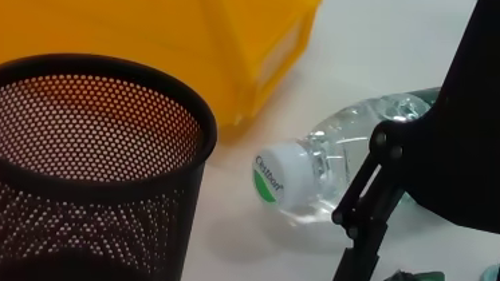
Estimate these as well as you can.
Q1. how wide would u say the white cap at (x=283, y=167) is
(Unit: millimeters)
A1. 28 mm.

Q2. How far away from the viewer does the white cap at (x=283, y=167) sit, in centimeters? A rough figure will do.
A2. 38 cm.

